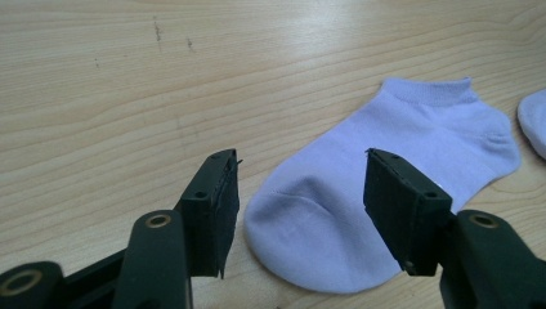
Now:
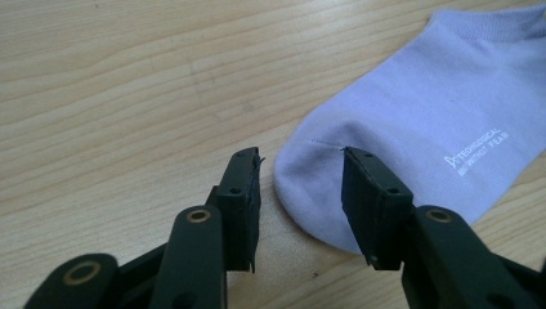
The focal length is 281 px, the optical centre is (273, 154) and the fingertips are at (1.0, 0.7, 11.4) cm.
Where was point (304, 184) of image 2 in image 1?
[270, 229]
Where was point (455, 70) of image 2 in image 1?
[400, 129]
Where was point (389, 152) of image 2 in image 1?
[340, 203]
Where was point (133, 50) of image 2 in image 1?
[127, 106]
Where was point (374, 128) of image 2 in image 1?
[328, 181]
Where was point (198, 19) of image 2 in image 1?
[186, 80]
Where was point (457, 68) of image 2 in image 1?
[402, 128]
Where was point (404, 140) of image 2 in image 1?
[354, 192]
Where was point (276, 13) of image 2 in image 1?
[253, 76]
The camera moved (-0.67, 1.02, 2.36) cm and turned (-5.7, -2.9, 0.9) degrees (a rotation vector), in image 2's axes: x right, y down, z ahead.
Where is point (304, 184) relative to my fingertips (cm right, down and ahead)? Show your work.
Same point in image 1: (270, 229)
Lens distortion: small
Corrected for the turn = (270, 229) rotated by (5.7, 2.9, -0.9) degrees = (285, 200)
Shift in x = 285 − 304 = -19 px
Pixels from centre = 285 − 273 = 12 px
Depth = (focal length × move right − pixels from centre × move ahead) ÷ shift = (281 × (-0.67) − 12 × 2.36) ÷ (-19) = (-188.27 − 28.32) ÷ (-19) = -216.59 ÷ (-19) = 11.4 cm
Right of the camera = (x − centre x) × depth ÷ focal length = (304 − 273) × 11.4 ÷ 281 = 1.3 cm
Down from the camera = (y − centre y) × depth ÷ focal length = (184 − 154) × 11.4 ÷ 281 = 1.2 cm
Offset = (right, down, depth) − fingertips = (1.3, 1.2, 11.4) − (1.0, 0.7, 11.4) = (0.3, 0.5, 0.0) cm
Between the fingers? yes
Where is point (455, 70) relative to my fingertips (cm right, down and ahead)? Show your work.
Same point in image 1: (400, 129)
Lens distortion: small
Corrected for the turn = (400, 129) rotated by (5.7, 2.9, -0.9) degrees = (419, 97)
Shift in x = 419 − 455 = -36 px
Pixels from centre = 419 − 273 = 146 px
Depth = (focal length × move right − pixels from centre × move ahead) ÷ shift = (281 × (-0.67) − 146 × 2.36) ÷ (-36) = (-188.27 − 344.56) ÷ (-36) = -532.83 ÷ (-36) = 14.8 cm
Right of the camera = (x − centre x) × depth ÷ focal length = (455 − 273) × 14.8 ÷ 281 = 9.6 cm
Down from the camera = (y − centre y) × depth ÷ focal length = (70 − 154) × 14.8 ÷ 281 = -4.4 cm
Offset = (right, down, depth) − fingertips = (9.6, -4.4, 14.8) − (1.0, 0.7, 11.4) = (8.6, -5.1, 3.4) cm
Between the fingers? no
